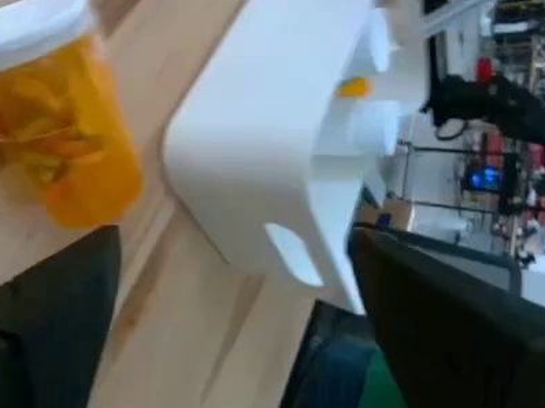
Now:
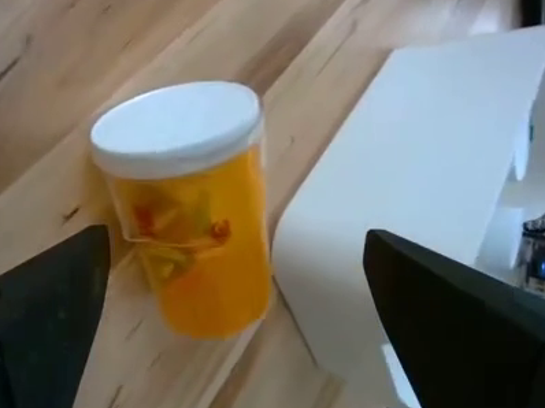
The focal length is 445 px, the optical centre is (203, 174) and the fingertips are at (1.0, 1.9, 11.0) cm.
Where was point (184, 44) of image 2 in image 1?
out of view
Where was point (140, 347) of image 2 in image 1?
[40, 245]
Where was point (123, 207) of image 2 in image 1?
out of view
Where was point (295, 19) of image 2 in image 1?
out of view
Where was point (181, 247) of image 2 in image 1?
[52, 152]
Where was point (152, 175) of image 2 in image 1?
out of view
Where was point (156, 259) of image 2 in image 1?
[34, 168]
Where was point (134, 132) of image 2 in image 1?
out of view
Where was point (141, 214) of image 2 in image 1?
out of view
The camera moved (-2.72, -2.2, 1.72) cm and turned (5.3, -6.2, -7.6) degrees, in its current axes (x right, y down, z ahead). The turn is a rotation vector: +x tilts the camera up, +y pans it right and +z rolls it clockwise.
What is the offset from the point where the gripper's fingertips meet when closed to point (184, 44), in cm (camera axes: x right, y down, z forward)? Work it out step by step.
In image 1: out of view, so can't triangulate
Estimated depth ≈ 14.9 cm
Right of the camera = (x - centre x) · depth / focal length = (184 - 203) · 14.9 / 445 = -0.6 cm
Down from the camera = (y - centre y) · depth / focal length = (44 - 174) · 14.9 / 445 = -4.4 cm
From the fingertips = (right, down, depth) - fingertips = (-0.6, -4.4, 14.9) - (1.0, 1.9, 11.0) = (-1.6, -6.3, 3.9) cm
Is that point where the fingertips would close? no
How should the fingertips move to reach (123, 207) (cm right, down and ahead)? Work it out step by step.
In image 1: out of view, so can't triangulate
Estimated depth ≈ 11.4 cm
Right of the camera = (x - centre x) · depth / focal length = (123 - 203) · 11.4 / 445 = -2.0 cm
Down from the camera = (y - centre y) · depth / focal length = (207 - 174) · 11.4 / 445 = 0.8 cm
From the fingertips = (right, down, depth) - fingertips = (-2.0, 0.8, 11.4) - (1.0, 1.9, 11.0) = (-3.0, -1.1, 0.4) cm
Is that point where the fingertips would close? maybe
